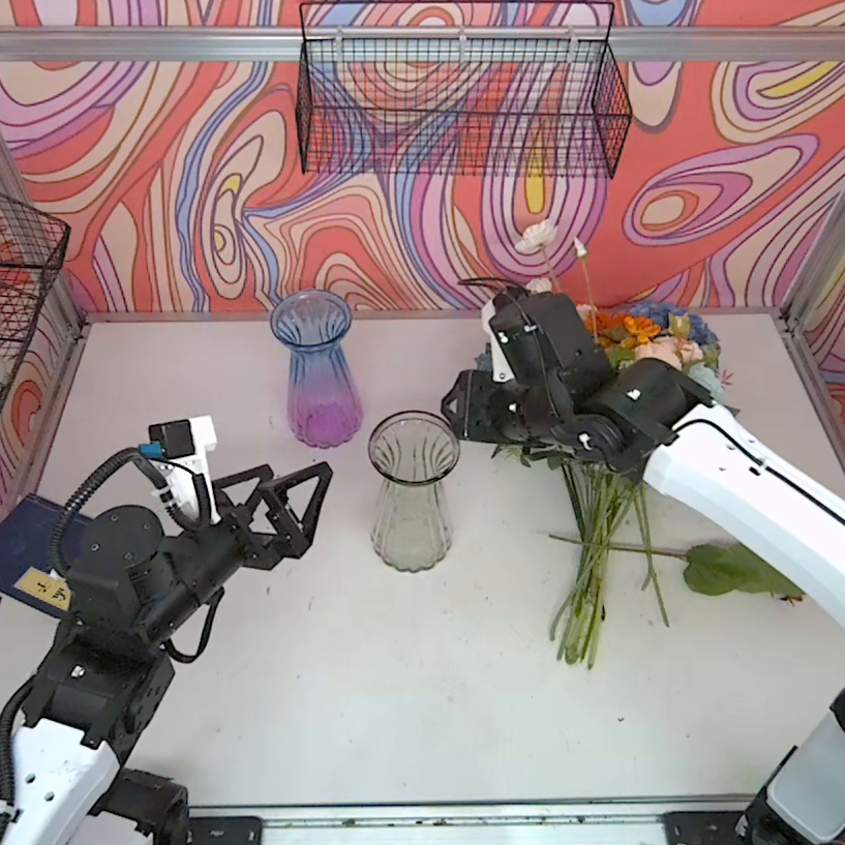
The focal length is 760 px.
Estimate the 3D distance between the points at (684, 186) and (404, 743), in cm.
85.3
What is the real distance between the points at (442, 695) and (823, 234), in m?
0.906
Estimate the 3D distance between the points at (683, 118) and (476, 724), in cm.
82.6
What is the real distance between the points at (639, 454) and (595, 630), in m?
0.432
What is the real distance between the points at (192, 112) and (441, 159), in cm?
34.8
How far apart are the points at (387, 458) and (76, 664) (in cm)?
38.7
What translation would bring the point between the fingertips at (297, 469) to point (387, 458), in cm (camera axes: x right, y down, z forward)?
8.3, 0.2, 12.3
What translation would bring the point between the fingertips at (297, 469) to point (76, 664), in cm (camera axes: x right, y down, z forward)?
-13.7, 12.3, -17.1
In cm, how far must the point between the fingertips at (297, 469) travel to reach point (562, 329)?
28.7
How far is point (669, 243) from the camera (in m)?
1.182
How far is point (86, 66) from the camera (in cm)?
96.0
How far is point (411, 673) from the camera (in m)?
0.872
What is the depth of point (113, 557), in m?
0.532
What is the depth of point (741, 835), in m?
0.747
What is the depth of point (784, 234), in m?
1.189
